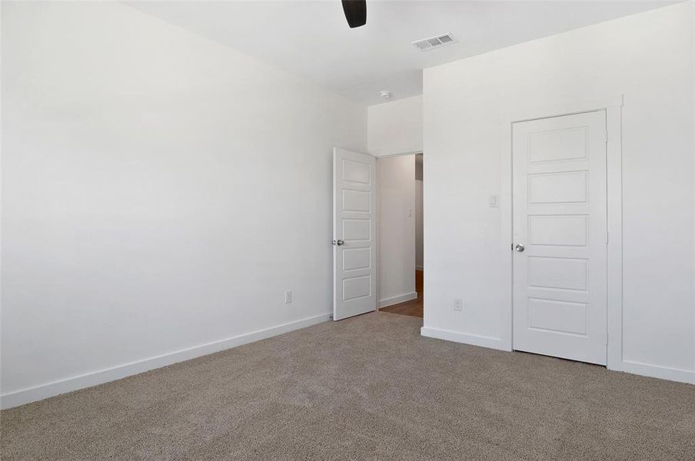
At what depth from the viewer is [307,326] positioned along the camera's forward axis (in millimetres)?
4359

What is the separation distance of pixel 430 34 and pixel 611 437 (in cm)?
309

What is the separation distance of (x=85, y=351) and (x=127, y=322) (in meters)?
0.31

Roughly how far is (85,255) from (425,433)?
8.16ft

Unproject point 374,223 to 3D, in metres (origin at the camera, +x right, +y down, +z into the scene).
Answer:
(0.35, -0.10, 5.17)

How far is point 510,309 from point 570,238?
0.79 m

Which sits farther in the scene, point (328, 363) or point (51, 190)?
point (328, 363)

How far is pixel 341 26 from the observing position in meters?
3.16

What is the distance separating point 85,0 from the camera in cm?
273

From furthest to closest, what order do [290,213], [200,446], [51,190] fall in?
[290,213]
[51,190]
[200,446]

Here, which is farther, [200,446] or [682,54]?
[682,54]

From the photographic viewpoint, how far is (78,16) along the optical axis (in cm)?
269

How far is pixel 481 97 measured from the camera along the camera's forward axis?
372cm

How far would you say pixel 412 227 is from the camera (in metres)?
6.18

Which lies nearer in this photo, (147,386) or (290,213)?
(147,386)

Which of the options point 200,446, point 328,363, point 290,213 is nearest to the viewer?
point 200,446

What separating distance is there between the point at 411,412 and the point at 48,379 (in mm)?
2349

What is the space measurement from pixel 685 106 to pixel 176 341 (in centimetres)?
426

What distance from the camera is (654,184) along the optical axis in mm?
2920

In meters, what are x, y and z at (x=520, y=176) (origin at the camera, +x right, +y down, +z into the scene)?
(1.54, -0.48, 3.50)

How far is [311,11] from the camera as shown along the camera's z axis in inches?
116

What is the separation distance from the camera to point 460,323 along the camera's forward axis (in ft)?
12.6

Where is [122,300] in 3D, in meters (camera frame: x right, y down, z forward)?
(-1.66, 0.52, 2.91)
